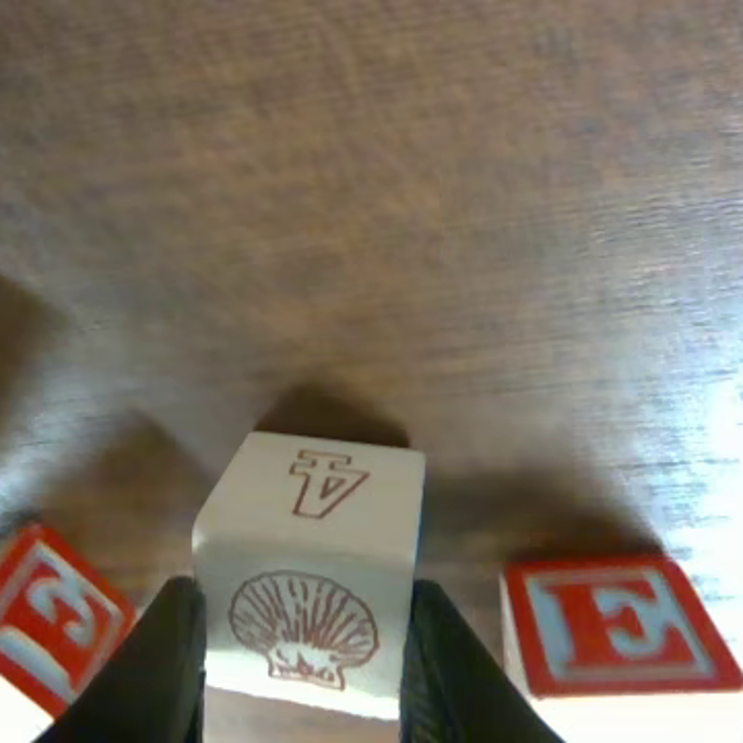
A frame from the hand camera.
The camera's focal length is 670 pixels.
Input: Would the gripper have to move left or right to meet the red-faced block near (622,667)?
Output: Right, as far as I can tell.
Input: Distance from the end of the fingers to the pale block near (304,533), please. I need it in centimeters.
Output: My estimate: 1.4 centimeters.
